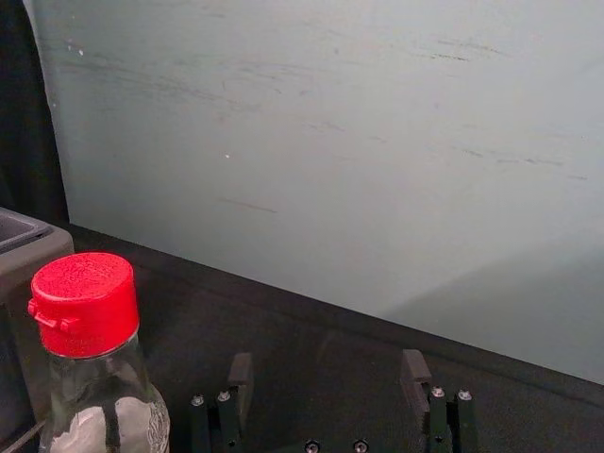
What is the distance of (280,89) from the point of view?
0.62 m

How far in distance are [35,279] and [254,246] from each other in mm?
639

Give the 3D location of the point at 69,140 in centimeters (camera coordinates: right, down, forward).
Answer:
(-49.9, -18.7, 79.2)

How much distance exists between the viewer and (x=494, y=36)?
0.51 m

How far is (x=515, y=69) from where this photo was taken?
1.701 ft

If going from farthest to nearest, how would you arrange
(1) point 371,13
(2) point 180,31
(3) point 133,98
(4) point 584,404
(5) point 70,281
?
(3) point 133,98 → (2) point 180,31 → (1) point 371,13 → (4) point 584,404 → (5) point 70,281

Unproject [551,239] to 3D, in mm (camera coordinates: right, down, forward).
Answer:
(401, 19, 591)

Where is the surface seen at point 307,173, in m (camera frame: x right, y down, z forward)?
(0.011, -0.097, 0.668)

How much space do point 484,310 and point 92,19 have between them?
2.918ft

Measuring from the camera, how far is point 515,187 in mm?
577

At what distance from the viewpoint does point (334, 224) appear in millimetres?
692

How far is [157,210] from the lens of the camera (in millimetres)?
798

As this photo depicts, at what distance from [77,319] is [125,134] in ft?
2.36

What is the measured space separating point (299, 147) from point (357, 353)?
0.41 metres

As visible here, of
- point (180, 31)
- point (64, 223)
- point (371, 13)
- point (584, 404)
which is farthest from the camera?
point (180, 31)

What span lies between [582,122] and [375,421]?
1.671ft

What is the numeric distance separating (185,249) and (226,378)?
21.96 inches

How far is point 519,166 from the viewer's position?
565 millimetres

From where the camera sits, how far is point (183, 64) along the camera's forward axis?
25.78 inches

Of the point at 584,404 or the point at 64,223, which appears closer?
the point at 584,404

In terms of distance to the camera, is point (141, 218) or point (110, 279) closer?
point (110, 279)

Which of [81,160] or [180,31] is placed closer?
[180,31]

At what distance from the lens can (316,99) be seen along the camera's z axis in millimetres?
614
